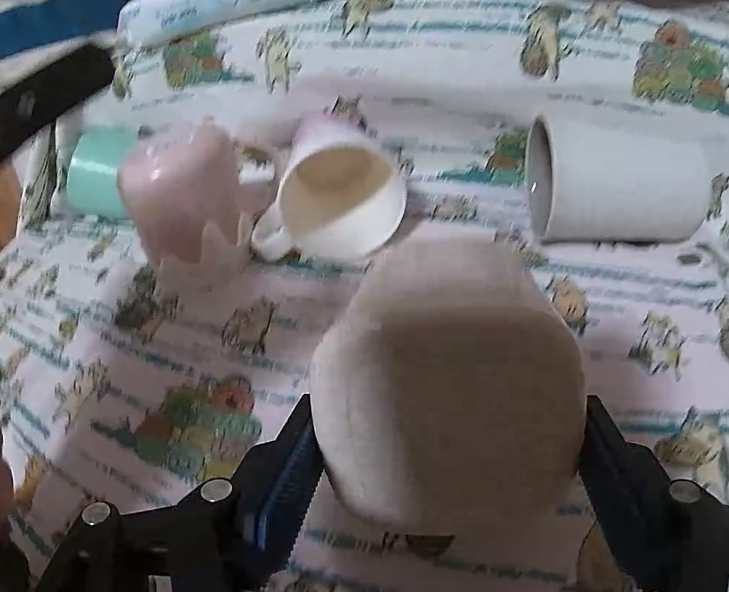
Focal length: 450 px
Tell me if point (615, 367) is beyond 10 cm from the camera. yes
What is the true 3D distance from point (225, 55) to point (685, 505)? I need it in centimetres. 39.9 cm
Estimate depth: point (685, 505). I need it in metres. 0.058 m
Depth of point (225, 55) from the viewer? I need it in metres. 0.324 m
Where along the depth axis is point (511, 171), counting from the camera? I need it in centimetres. 32.6 cm
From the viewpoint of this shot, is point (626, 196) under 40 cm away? yes
